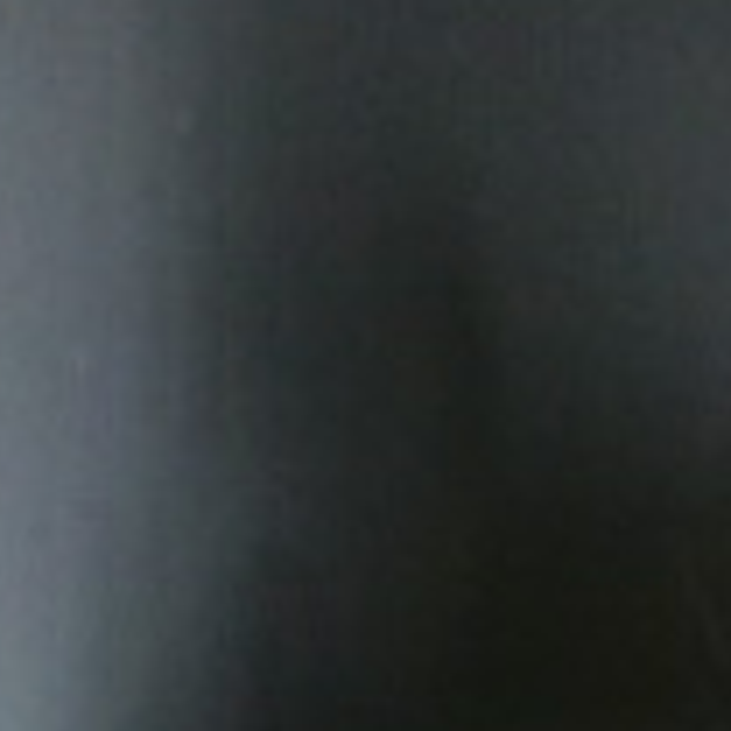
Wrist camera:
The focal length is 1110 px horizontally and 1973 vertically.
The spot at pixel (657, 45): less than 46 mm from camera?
No
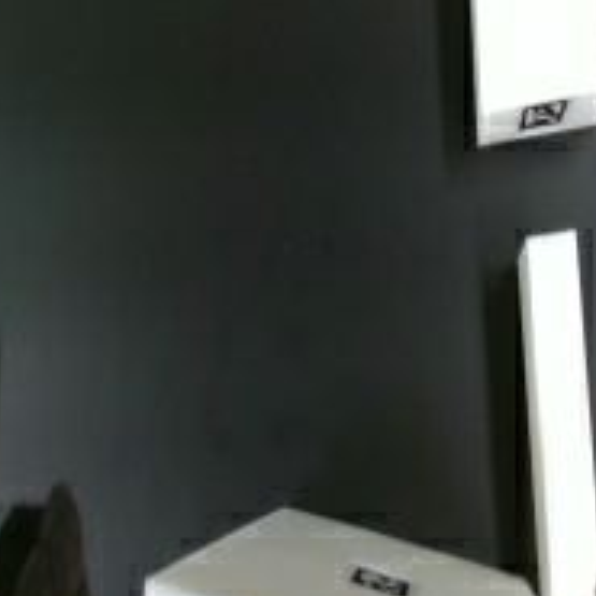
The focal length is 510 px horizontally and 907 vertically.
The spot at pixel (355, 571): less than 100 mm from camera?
No
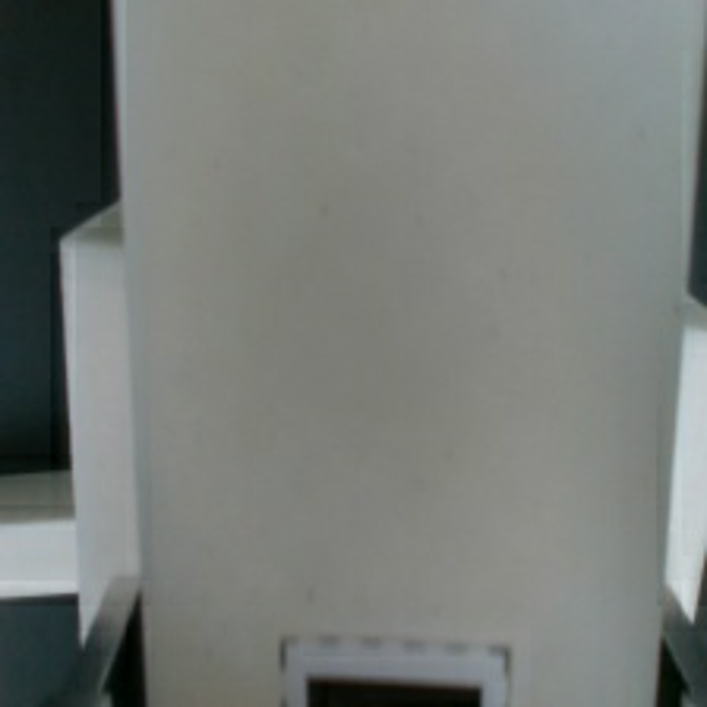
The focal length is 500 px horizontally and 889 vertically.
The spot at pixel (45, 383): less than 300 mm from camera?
Yes
